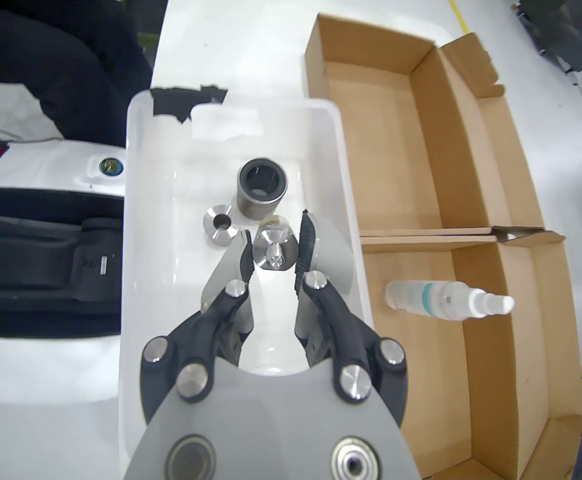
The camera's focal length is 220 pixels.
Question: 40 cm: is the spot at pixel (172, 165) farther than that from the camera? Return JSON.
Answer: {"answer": false}

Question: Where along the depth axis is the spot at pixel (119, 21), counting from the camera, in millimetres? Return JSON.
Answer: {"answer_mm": 447}

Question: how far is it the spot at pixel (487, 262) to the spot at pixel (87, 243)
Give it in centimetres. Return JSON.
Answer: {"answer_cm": 79.3}

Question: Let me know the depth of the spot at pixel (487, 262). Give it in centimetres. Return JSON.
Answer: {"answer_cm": 27.3}

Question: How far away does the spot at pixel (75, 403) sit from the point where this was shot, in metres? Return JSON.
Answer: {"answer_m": 0.411}

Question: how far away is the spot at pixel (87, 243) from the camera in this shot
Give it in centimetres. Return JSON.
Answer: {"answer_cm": 51.6}

